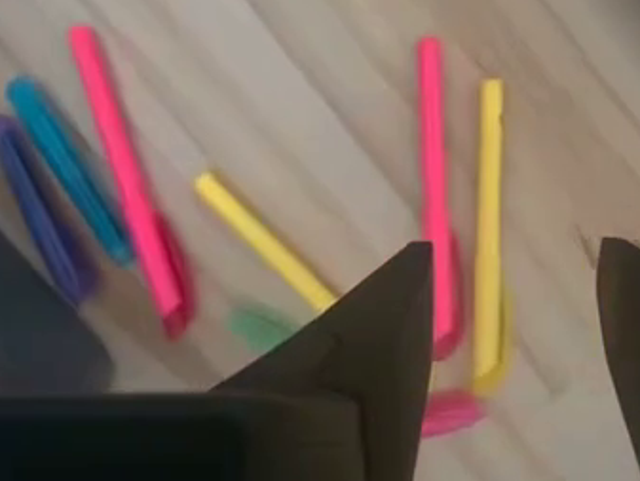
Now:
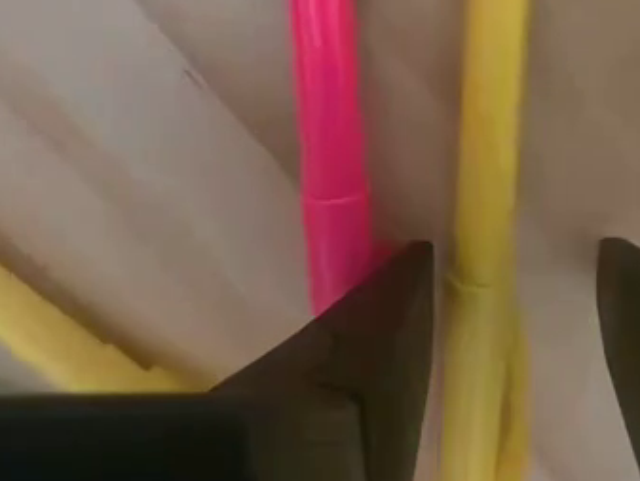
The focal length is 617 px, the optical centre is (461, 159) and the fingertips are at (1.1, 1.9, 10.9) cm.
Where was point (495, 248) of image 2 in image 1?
[494, 243]
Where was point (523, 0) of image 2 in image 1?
[501, 146]
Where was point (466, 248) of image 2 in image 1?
[482, 242]
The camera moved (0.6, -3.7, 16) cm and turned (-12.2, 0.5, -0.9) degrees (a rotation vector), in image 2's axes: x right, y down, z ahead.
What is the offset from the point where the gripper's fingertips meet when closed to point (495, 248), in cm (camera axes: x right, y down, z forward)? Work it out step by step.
Same point in image 1: (494, 243)
Lens distortion: small
Without the rotation = (494, 243) rotated by (12.2, -0.5, 0.9) degrees = (488, 111)
Parallax in y = 111 − 248 = -137 px
Pixels from centre = 111 − 159 = -48 px
Depth = (focal length × move down − pixels from centre × move ahead) ÷ parallax = (617 × (-3.7) − (-48) × 16) ÷ (-137) = (-2282.9 − (-768)) ÷ (-137) = -1514.9 ÷ (-137) = 11.1 cm
Right of the camera = (x − centre x) × depth ÷ focal length = (495 − 461) × 11.1 ÷ 617 = 0.6 cm
Down from the camera = (y − centre y) × depth ÷ focal length = (248 − 159) × 11.1 ÷ 617 = 1.6 cm
From the fingertips = (right, down, depth) − fingertips = (0.6, 1.6, 11.1) − (1.1, 1.9, 10.9) = (-0.5, -0.3, 0.2) cm
Between the fingers? yes
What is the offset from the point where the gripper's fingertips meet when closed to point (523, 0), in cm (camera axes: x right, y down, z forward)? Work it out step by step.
Same point in image 1: (501, 146)
Lens distortion: small
Without the rotation = (501, 146) rotated by (12.2, -0.5, 0.9) degrees = (498, 13)
Parallax in x = 498 − 523 = -25 px
Pixels from centre = 498 − 461 = 37 px
Depth = (focal length × move right − pixels from centre × move ahead) ÷ parallax = (617 × 0.6 − 37 × 16) ÷ (-25) = (370.2 − 592) ÷ (-25) = -221.8 ÷ (-25) = 8.9 cm
Right of the camera = (x − centre x) × depth ÷ focal length = (523 − 461) × 8.9 ÷ 617 = 0.9 cm
Down from the camera = (y − centre y) × depth ÷ focal length = (0 − 159) × 8.9 ÷ 617 = -2.3 cm
From the fingertips = (right, down, depth) − fingertips = (0.9, -2.3, 8.9) − (1.1, 1.9, 10.9) = (-0.2, -4.2, -2.0) cm
Between the fingers? no
